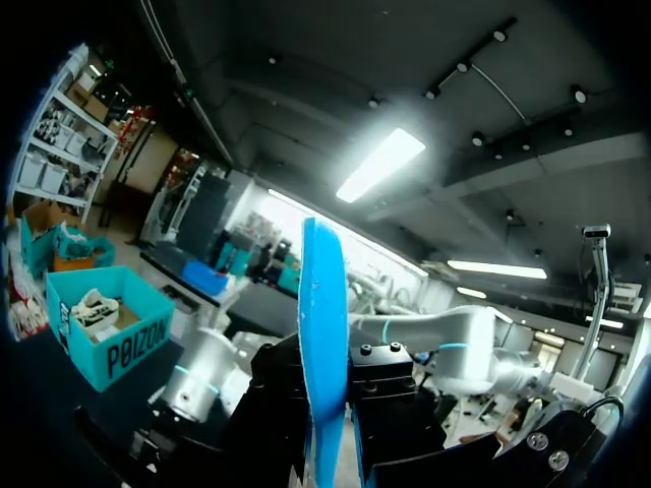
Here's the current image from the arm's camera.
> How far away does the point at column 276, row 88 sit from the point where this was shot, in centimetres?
Depth: 219.2 cm.
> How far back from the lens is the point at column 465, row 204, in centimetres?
Roughly 247.9 cm.
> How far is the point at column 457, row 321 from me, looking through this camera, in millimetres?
353 mm.
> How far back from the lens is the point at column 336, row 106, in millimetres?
About 2258 mm.
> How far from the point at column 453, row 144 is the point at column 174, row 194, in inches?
Approximately 176.4 in.
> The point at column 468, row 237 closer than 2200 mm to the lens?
nope
